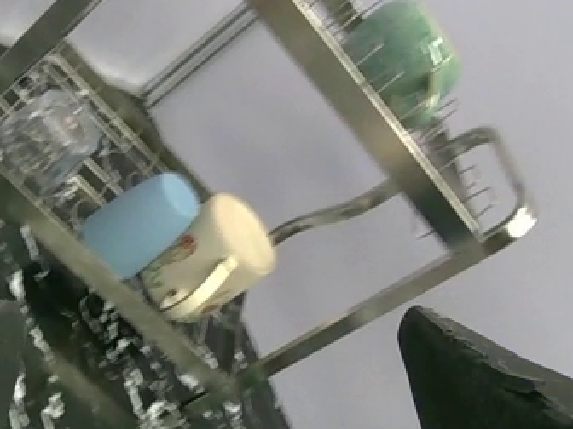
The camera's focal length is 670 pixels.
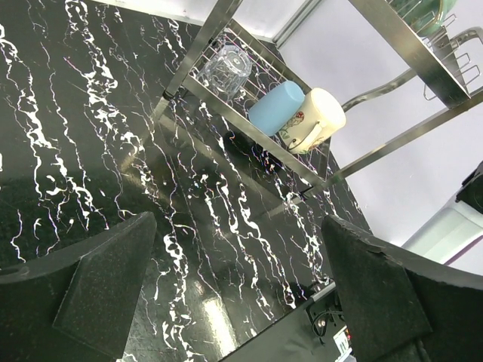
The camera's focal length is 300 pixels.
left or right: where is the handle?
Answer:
right
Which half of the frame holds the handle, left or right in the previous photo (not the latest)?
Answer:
left
